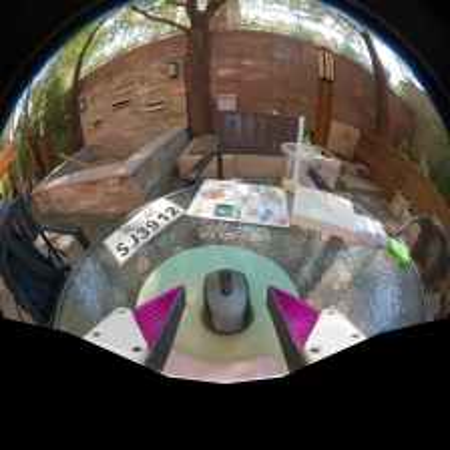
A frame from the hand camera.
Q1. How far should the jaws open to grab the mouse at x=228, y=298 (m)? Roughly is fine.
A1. Approx. 0.05 meters

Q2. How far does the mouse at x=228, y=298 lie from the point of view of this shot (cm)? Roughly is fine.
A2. Approx. 19 centimeters

